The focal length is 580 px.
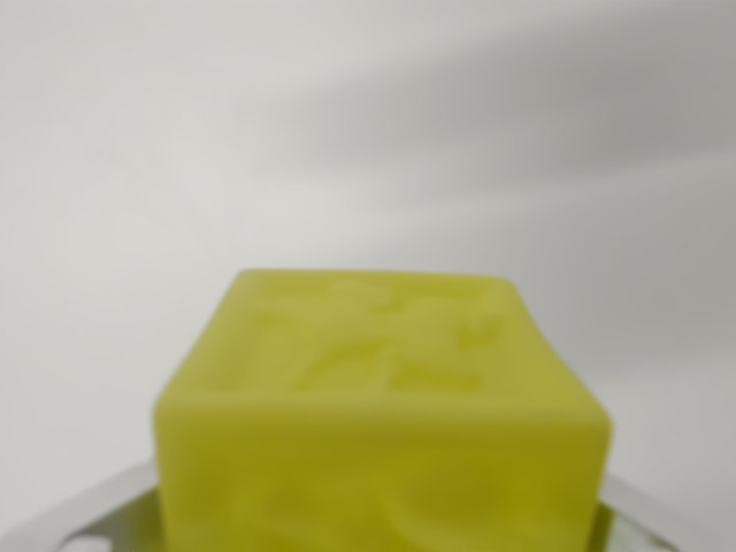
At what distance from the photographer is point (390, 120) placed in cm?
34.9

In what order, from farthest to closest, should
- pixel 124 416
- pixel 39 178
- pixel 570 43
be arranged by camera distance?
pixel 124 416
pixel 39 178
pixel 570 43

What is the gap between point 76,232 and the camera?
0.37 m

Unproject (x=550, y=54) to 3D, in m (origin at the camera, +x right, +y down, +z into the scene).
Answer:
(0.100, -0.129, 0.339)

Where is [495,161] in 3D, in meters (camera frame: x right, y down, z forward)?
(0.072, -0.071, 0.356)

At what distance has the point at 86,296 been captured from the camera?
384mm

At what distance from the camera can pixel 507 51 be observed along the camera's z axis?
0.34 meters

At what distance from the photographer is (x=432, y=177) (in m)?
0.36

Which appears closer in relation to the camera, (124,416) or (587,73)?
(587,73)

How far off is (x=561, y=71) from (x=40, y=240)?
1.109 ft

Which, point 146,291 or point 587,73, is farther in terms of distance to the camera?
point 146,291

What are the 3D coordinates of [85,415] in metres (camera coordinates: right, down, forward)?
(-0.203, 0.096, 0.408)

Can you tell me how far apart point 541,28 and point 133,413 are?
1.184ft

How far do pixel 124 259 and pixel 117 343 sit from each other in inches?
2.33

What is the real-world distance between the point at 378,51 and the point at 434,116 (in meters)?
0.05

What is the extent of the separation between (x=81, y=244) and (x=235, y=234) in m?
0.10

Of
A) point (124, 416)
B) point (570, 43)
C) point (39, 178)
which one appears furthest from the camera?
point (124, 416)

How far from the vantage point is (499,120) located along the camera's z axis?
13.75 inches

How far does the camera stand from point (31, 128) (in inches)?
14.00

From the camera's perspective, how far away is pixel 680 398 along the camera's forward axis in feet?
1.31

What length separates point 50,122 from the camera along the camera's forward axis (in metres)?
0.35

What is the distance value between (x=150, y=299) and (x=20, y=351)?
9.9 centimetres

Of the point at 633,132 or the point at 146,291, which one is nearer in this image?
the point at 633,132
